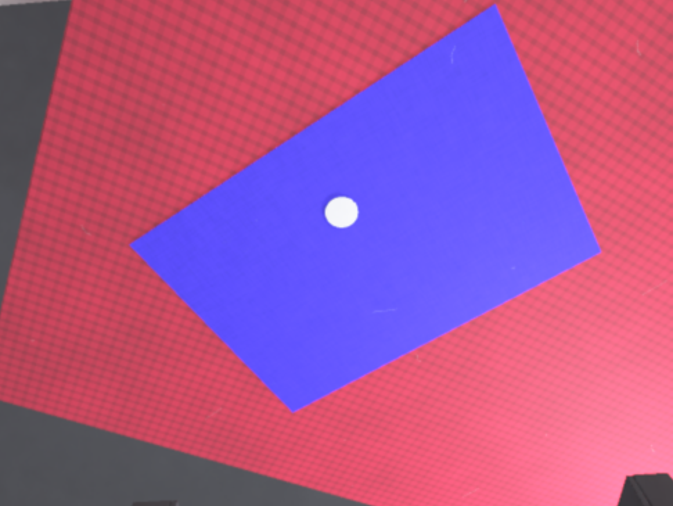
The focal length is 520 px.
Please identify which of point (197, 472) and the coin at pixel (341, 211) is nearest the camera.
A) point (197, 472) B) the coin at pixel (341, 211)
B)
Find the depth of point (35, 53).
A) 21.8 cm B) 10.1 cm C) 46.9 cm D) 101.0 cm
D)
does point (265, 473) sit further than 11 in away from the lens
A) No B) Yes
B)
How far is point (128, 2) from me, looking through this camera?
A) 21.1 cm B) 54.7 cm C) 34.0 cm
C)
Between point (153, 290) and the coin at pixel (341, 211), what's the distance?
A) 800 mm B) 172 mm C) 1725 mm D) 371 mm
B)
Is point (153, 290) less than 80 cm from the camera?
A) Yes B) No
A)
